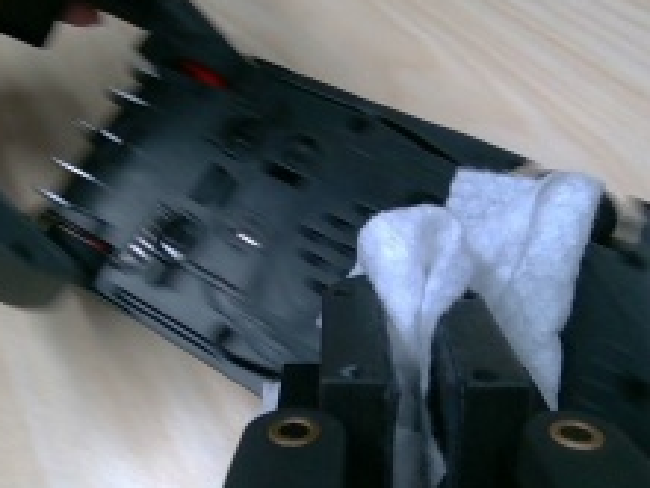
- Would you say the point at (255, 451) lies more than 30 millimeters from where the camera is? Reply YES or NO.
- YES
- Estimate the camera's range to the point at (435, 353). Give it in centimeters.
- 8.4 centimeters
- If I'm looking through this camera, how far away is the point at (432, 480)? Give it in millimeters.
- 81 millimeters
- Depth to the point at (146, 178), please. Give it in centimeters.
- 15.7 centimeters
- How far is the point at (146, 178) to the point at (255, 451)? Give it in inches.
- 4.2 inches
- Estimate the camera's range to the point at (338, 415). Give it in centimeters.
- 7.2 centimeters
